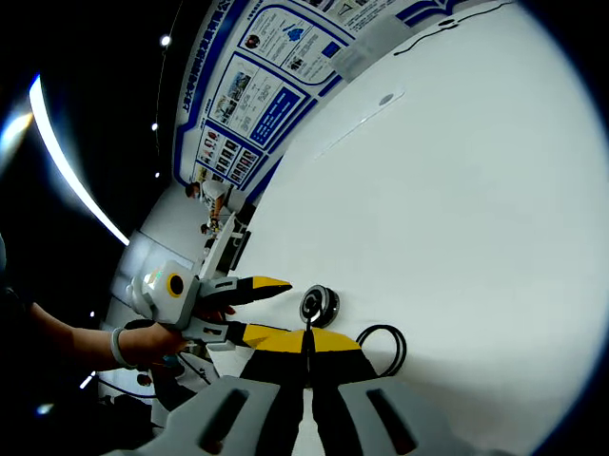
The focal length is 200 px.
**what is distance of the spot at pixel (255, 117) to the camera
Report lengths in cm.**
about 226.6 cm

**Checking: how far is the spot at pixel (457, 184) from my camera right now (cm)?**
about 13.4 cm

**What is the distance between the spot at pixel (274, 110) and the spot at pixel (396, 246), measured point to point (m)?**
about 2.561 m

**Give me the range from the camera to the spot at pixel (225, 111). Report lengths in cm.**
about 222.0 cm

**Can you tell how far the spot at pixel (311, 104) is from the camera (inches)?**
about 78.2 in

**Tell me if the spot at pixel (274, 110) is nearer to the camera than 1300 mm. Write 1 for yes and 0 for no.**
0

